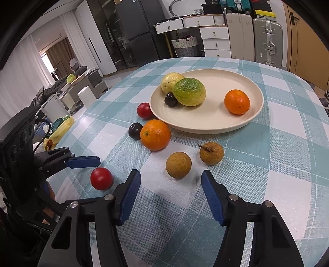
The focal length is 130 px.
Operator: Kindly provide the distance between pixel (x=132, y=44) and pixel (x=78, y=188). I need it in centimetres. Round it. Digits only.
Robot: 227
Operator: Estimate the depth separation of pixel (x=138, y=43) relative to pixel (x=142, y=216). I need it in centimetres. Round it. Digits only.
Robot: 139
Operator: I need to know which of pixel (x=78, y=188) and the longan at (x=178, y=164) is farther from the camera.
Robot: pixel (x=78, y=188)
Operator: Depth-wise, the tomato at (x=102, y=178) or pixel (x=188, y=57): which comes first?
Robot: tomato at (x=102, y=178)
